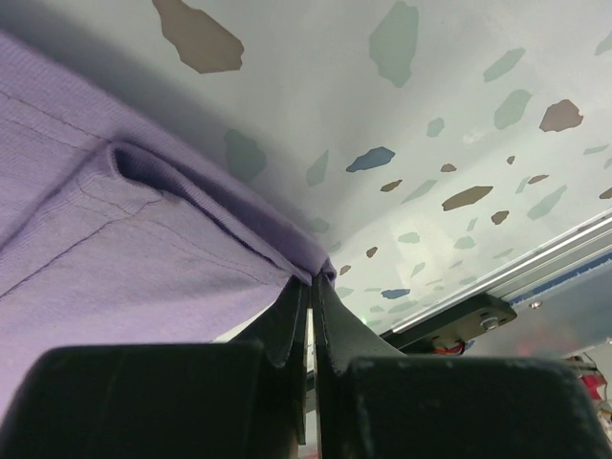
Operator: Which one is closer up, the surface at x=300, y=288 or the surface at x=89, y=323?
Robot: the surface at x=300, y=288
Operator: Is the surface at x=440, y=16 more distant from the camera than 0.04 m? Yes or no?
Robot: yes
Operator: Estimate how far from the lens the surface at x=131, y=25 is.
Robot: 0.072 m
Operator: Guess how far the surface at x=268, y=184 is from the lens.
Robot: 0.118 m
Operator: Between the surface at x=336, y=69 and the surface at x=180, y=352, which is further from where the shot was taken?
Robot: the surface at x=336, y=69
